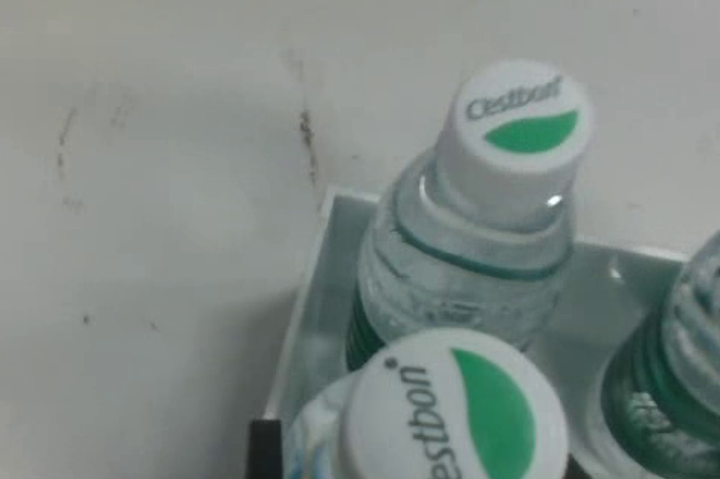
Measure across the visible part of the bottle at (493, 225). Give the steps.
Real size ~ 5.3 cm
Opposite edges: (378, 204), (570, 239)
Size in the image = sqrt((570 - 378)**2 + (239 - 204)**2) = 195 px
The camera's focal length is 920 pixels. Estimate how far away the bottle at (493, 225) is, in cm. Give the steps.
Distance = focal length * real size / size in the image = 920 * 5.3 / 195 = 25.0 cm
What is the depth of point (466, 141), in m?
0.211
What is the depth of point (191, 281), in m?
0.415
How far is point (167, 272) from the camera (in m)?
0.417
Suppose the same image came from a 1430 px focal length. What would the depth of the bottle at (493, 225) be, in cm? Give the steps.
Distance = focal length * real size / size in the image = 1430 * 5.3 / 195 = 38.9 cm
